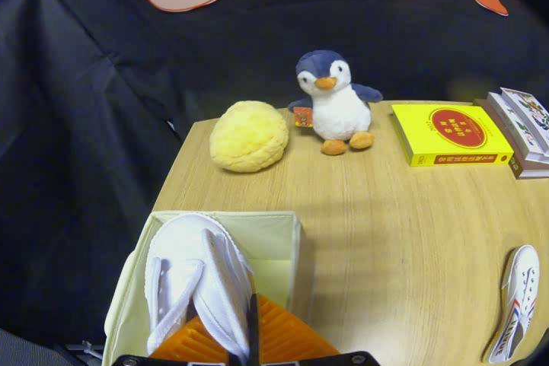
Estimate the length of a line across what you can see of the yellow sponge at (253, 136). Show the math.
Actual span ≈ 15.0 cm
Edge pixels: (210, 136), (288, 136)
Span in the image = 288 - 210 = 78 px
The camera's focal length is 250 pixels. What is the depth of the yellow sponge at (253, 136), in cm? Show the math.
Depth = focal length * actual span / span in the image = 250 * 15.0 / 78 = 48.1 cm
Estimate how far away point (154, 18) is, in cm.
54.6
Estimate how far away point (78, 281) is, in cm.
69.0
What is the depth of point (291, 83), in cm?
67.1
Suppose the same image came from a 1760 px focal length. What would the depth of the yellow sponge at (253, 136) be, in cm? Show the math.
Depth = focal length * actual span / span in the image = 1760 * 15.0 / 78 = 338.5 cm
